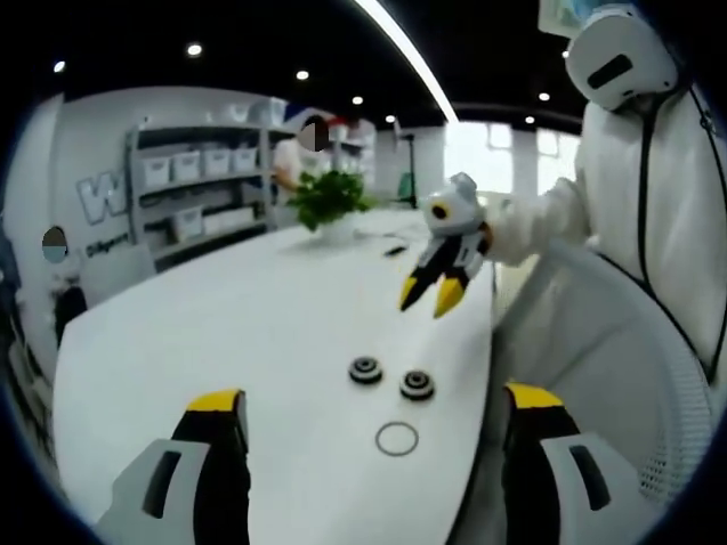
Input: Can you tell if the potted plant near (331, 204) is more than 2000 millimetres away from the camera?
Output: nope
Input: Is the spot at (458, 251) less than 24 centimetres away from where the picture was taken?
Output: nope
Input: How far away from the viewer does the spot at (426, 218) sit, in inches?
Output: roughly 13.0 inches
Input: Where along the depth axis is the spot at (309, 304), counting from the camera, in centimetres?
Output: roughly 50.5 centimetres
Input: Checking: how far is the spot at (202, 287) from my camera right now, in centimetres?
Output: roughly 62.3 centimetres
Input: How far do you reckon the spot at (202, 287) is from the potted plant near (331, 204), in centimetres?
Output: roughly 54.7 centimetres
